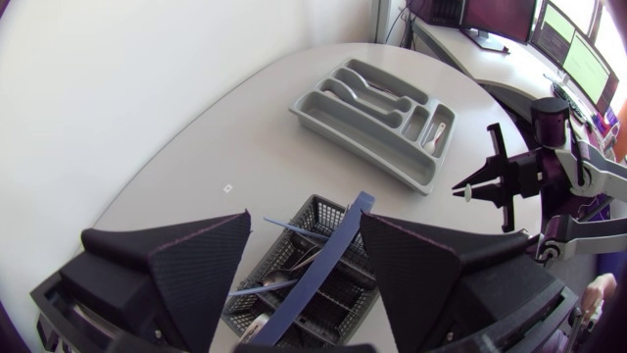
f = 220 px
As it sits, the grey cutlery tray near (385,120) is 0.058m tall.
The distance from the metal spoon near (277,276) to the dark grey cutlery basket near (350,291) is 0.131m.
